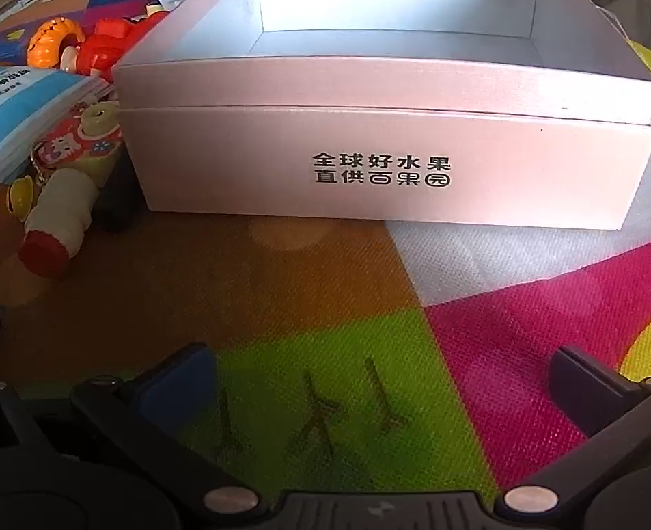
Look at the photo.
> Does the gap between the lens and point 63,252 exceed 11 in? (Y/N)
N
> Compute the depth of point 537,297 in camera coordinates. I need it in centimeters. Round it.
around 17 cm
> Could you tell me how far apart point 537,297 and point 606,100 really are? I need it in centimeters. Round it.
around 7 cm
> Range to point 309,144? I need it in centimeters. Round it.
around 18 cm
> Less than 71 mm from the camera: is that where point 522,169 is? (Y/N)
N
